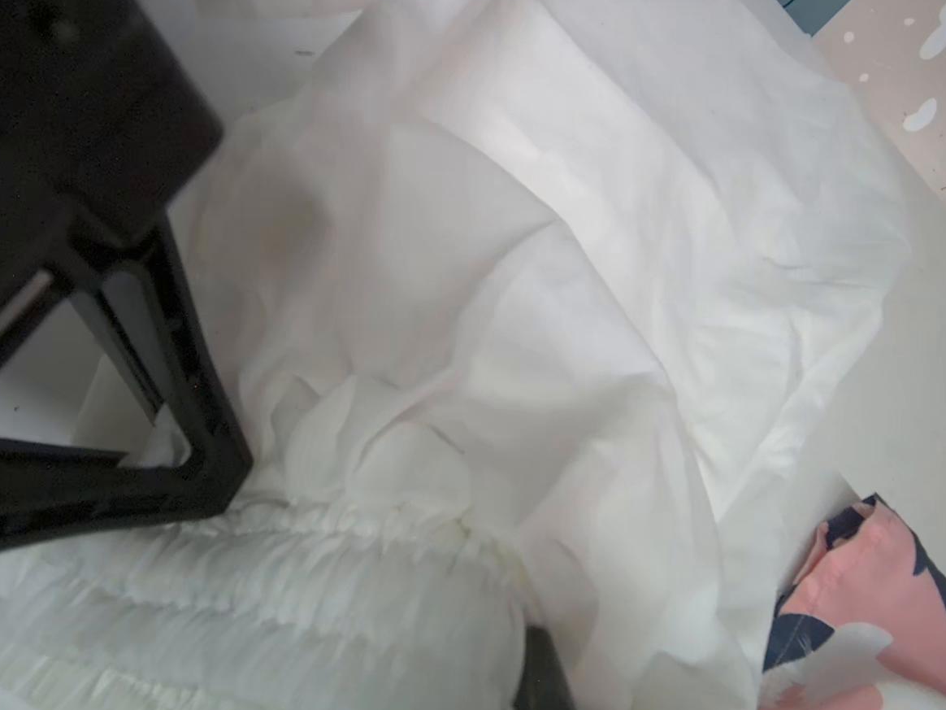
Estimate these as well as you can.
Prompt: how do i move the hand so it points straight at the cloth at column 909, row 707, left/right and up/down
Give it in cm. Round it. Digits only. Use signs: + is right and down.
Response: [16, 13]

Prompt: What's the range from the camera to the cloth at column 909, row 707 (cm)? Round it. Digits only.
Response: 22

